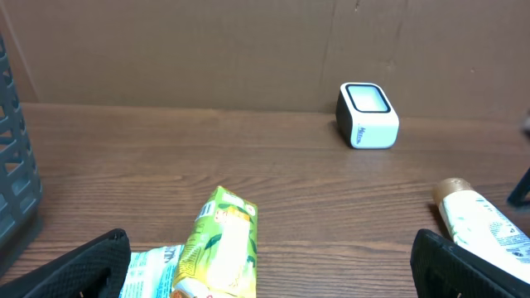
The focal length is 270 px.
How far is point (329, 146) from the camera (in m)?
0.50
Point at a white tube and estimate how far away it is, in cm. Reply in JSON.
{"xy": [483, 232], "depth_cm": 28.5}
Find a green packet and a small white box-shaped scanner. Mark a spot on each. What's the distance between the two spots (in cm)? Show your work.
Green packet: at (216, 272), depth ≈ 22.2 cm
Small white box-shaped scanner: at (365, 112), depth ≈ 48.3 cm
Difference across the image ≈ 27.7 cm
Depth difference = 48.3 - 22.2 = 26.1 cm
Straight-line distance = √(difference across the image² + depth difference²) = √(27.7² + 26.1²) = 38.1 cm
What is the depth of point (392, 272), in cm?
27.9
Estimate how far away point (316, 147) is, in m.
0.49
